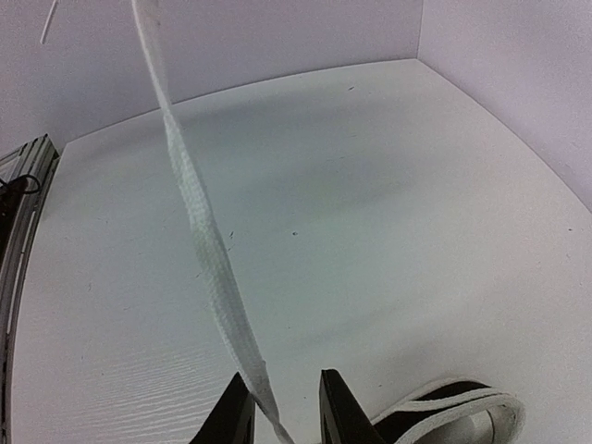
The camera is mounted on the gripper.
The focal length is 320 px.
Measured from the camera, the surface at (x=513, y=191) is 31.4 cm away.
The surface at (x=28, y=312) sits 26.3 cm from the camera.
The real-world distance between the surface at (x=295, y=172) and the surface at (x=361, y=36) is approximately 35.5 cm.
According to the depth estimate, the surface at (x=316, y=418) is 19.6 cm from the camera.
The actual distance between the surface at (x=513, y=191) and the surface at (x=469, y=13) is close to 32.1 cm.
